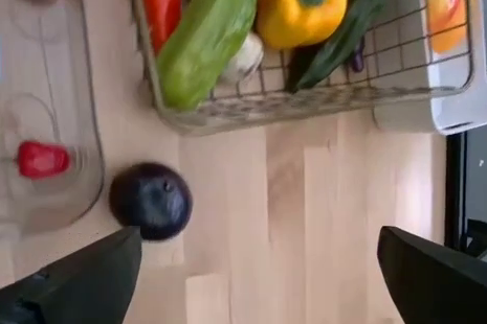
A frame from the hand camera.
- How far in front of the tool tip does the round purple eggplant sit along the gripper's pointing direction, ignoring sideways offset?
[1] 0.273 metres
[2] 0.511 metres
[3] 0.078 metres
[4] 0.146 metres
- 4
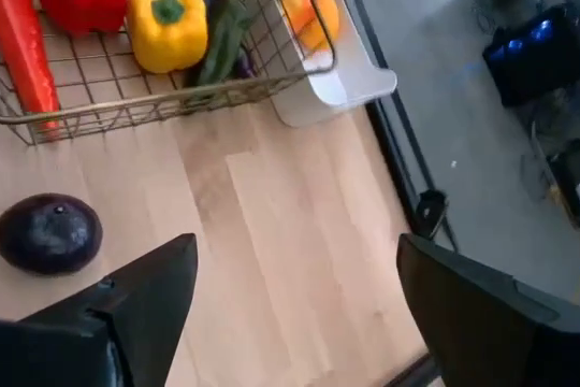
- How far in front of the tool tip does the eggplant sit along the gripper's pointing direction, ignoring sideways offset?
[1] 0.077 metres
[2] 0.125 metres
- 2
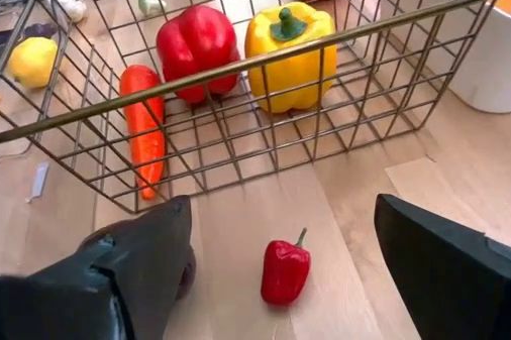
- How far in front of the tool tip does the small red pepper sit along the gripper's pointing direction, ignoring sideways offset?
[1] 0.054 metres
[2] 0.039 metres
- 1
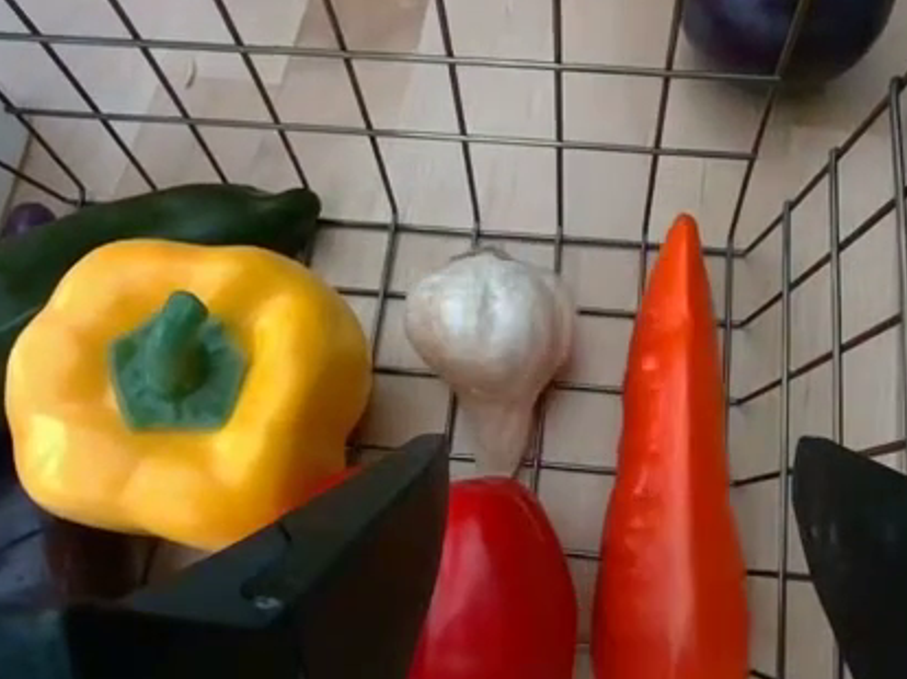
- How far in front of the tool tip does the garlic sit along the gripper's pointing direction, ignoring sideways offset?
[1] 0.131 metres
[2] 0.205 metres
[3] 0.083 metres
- 3
